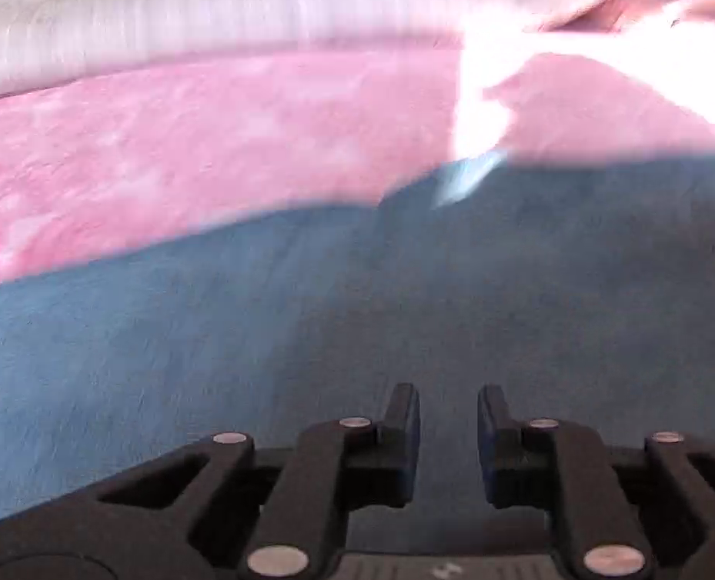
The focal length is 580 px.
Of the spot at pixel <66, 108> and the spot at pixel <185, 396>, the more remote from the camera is the spot at pixel <66, 108>.
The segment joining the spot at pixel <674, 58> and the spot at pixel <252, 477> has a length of 91.4 centimeters.
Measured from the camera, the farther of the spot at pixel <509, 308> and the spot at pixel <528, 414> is the spot at pixel <509, 308>.
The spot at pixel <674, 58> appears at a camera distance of 74.8 centimeters.
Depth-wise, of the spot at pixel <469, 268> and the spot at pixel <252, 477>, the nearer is the spot at pixel <252, 477>.
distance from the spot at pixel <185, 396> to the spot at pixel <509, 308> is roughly 13.4 centimeters
